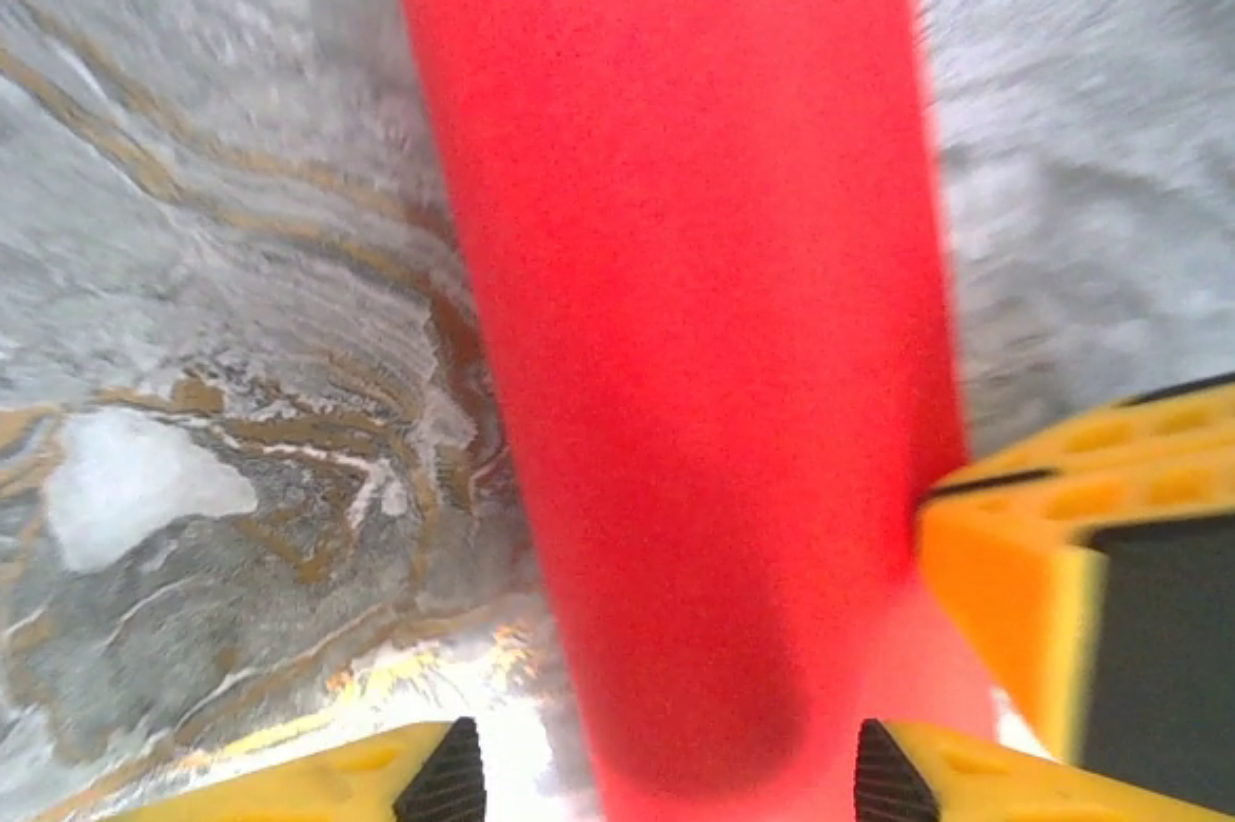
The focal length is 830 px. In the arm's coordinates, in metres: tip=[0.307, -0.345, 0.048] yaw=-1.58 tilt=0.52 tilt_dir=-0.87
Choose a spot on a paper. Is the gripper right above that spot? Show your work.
Paper: pixel (688, 369)
Going straight down, the gripper lands at: (582, 669)
Offset right in the picture ≈ 0.015 m
Offset up in the picture ≈ 0.044 m
Picture right, in the arm's axes = (cos(yaw), sin(yaw)) = (cos(-1.58), sin(-1.58)) = (-0.009, -1.000)
Picture up, in the arm's axes = (-sin(yaw), cos(yaw)) = (1.000, -0.009)
Move = offset right * picture right + offset up * picture up = 0.015 * (-0.009, -1.000) + 0.044 * (1.000, -0.009) = (0.044, -0.015) m
Goal = tip + move = (0.307, -0.345) + (0.044, -0.015) = (0.351, -0.360) m
Distance to move = sqrt(0.044^2 + (-0.015)^2) = 0.046 m
Lined up (within 0.02 m)? 0.046 >= 0.02, so no
